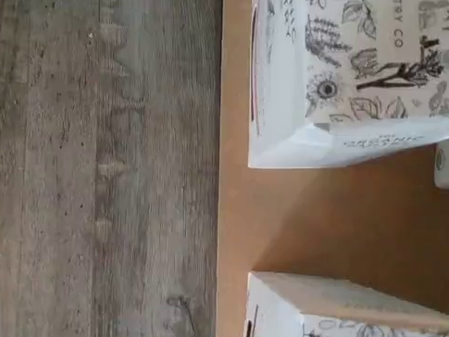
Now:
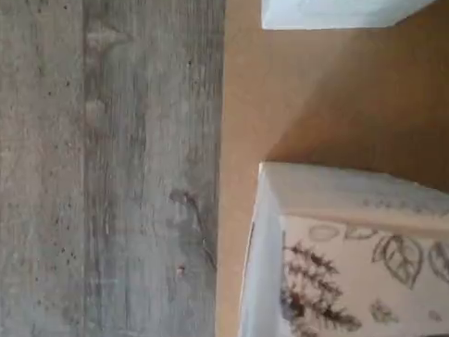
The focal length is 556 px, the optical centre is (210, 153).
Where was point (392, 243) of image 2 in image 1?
[367, 329]
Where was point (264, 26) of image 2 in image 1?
[249, 165]
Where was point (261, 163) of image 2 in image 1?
[250, 272]
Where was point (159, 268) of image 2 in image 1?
out of view
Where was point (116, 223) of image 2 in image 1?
[119, 326]
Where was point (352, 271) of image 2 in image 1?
out of view
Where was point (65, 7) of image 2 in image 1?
[82, 144]
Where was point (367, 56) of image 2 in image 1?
[327, 189]
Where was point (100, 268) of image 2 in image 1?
out of view
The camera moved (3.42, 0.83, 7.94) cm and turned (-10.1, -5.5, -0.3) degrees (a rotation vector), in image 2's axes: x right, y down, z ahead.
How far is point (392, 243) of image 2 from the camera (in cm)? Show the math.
Same point in image 1: (367, 329)
Lens distortion: small
Without the rotation = (367, 329) rotated by (10.1, 5.5, 0.3) degrees = (418, 231)
Parallax in x = 418 - 392 = 26 px
Pixels from centre = 418 - 210 = 208 px
Depth = (focal length · move right - pixels from centre · move ahead) / parallax = (556 · 3.42 - 208 · 7.94) / 26 = (1901.52 - 1651.52) / 26 = 250 / 26 = 9.6 cm
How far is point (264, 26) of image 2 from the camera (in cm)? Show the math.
Same point in image 1: (249, 165)
Lens distortion: small
Without the rotation = (249, 165) rotated by (10.1, 5.5, 0.3) degrees = (304, 66)
Parallax in x = 304 - 264 = 40 px
Pixels from centre = 304 - 210 = 94 px
Depth = (focal length · move right - pixels from centre · move ahead) / parallax = (556 · 3.42 - 94 · 7.94) / 40 = (1901.52 - 746.36) / 40 = 1155.16 / 40 = 28.9 cm
